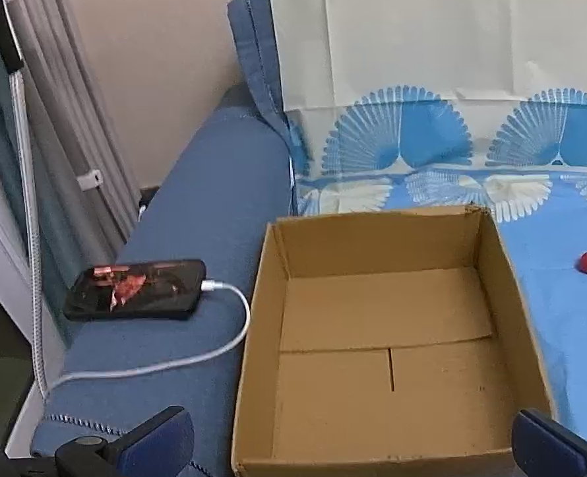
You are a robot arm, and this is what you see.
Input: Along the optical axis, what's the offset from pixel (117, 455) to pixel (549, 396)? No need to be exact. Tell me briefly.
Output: The additional distance from the camera to pixel (549, 396), beyond pixel (117, 455), is 10 inches.
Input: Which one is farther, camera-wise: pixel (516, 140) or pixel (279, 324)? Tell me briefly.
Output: Given pixel (516, 140) and pixel (279, 324), the farther one from the lens is pixel (516, 140).
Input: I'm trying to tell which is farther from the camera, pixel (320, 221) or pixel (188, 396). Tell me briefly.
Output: Between pixel (320, 221) and pixel (188, 396), the greater distance from the camera belongs to pixel (320, 221).
